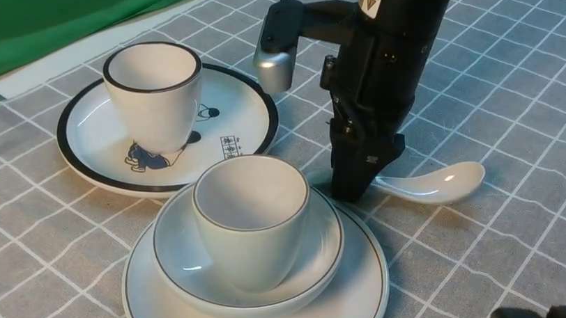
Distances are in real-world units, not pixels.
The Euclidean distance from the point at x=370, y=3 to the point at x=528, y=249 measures 22.6 cm.
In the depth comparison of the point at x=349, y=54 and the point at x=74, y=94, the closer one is the point at x=349, y=54.
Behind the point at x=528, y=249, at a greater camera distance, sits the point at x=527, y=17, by 28.8 cm.
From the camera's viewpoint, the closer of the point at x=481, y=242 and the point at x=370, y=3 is the point at x=370, y=3.
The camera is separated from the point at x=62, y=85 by 64.6 cm.
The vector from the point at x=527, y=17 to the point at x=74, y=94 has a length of 53.0 cm.
